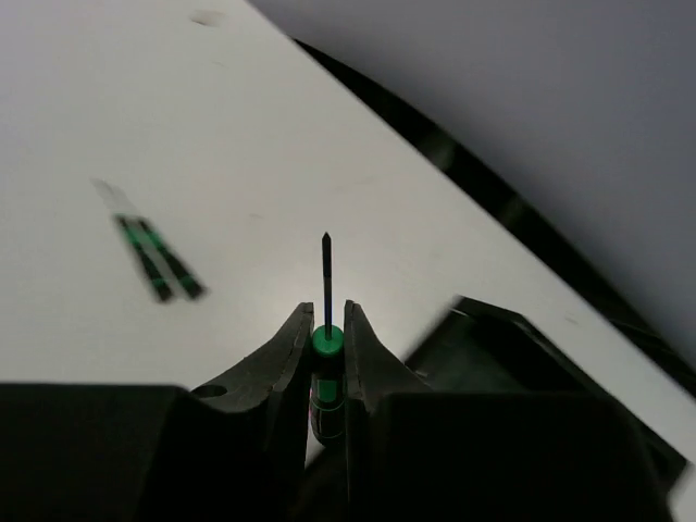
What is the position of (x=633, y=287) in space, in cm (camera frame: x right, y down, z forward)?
(25.4, 1.8, 37.5)

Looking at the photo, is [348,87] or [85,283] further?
[348,87]

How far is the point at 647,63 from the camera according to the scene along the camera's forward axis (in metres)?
0.242

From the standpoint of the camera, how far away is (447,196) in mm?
418

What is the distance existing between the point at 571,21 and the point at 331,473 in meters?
0.336

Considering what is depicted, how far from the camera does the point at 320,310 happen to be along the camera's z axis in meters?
0.379

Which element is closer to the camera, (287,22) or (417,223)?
(417,223)

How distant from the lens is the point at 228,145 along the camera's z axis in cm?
43.6

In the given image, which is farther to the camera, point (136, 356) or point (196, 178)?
point (196, 178)

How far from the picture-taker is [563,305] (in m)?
0.382

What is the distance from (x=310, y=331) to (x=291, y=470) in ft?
0.133

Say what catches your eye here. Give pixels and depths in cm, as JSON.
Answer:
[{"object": "thin black-and-green precision screwdriver", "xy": [327, 347], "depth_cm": 12.3}]

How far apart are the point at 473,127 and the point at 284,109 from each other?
0.197 metres

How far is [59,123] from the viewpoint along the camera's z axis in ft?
1.457

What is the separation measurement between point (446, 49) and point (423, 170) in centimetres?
11.2

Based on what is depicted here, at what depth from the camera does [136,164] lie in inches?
16.85

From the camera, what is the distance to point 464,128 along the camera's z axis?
41.0cm

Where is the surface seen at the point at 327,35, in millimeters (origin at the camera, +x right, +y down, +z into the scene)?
(-23, -257, 469)
